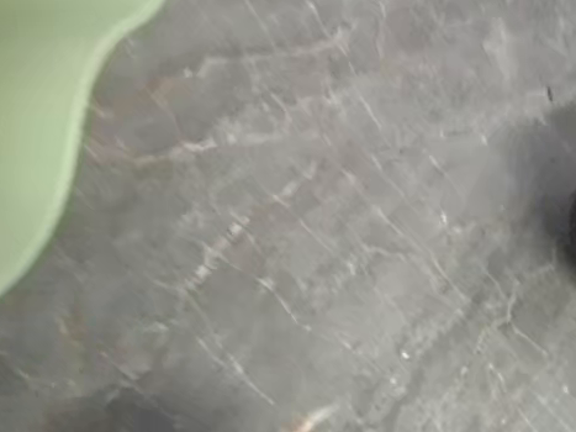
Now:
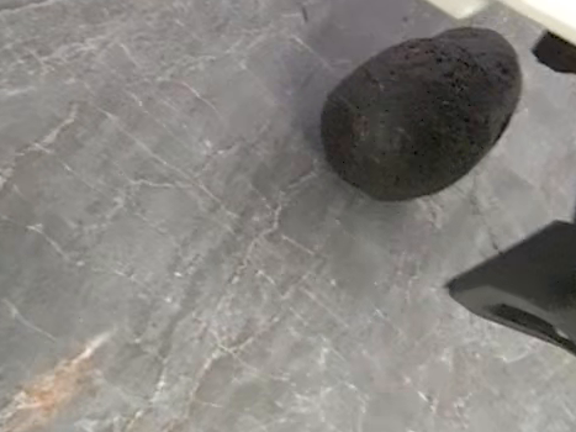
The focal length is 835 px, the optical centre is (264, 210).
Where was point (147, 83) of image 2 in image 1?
[387, 146]
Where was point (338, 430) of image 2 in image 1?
out of view
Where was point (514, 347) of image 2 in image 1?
out of view
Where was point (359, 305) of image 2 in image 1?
out of view
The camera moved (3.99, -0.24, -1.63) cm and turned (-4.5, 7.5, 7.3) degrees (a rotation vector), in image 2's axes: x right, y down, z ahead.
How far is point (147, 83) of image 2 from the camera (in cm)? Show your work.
In image 1: (387, 146)
Lens distortion: small, but non-square pixels can throw off triangulation
Estimated depth ≈ 28.2 cm
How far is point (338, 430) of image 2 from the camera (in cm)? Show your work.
In image 1: out of view, so can't triangulate
Estimated depth ≈ 27.4 cm
